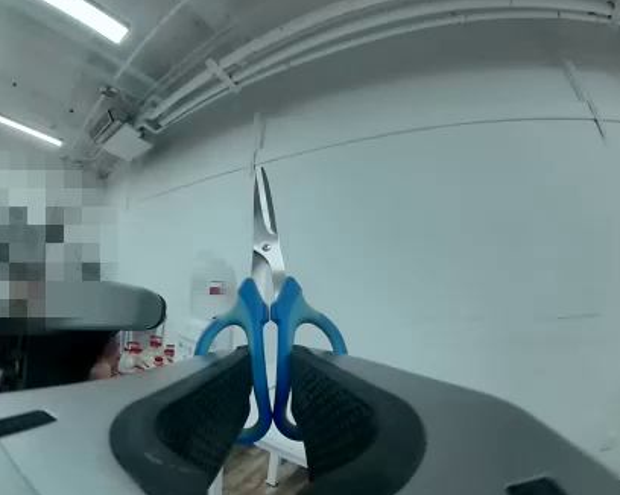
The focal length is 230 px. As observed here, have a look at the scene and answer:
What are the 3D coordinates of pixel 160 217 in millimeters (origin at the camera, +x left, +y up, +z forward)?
(1762, 343, 2343)

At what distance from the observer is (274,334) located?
4.831 feet

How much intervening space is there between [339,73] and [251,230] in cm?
151.5

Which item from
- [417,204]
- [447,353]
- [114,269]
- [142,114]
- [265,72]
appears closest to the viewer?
[447,353]

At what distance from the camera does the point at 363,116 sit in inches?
59.07

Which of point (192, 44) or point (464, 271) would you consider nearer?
point (464, 271)

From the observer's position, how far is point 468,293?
1.07 m

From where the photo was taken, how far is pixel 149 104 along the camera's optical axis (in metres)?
1.95

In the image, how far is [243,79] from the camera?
62.12 inches

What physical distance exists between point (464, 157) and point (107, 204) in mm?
5318

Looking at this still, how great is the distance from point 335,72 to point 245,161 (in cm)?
111.9

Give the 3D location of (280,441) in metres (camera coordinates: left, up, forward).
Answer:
(0.061, -0.539, 0.533)

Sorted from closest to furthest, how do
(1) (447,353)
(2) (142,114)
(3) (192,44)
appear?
(1) (447,353) → (3) (192,44) → (2) (142,114)

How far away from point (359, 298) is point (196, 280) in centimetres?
109.1

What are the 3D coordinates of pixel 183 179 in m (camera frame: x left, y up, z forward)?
(1.428, 0.773, 2.286)

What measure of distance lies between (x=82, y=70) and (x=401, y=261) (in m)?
3.66

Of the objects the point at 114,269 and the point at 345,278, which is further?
the point at 114,269

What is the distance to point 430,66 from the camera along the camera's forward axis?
1345mm

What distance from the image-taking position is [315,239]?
58.39 inches

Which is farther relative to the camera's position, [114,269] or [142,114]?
[114,269]

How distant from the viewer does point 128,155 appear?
267.3 centimetres

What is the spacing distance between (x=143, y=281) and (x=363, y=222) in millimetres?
2497

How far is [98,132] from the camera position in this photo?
2.13 meters
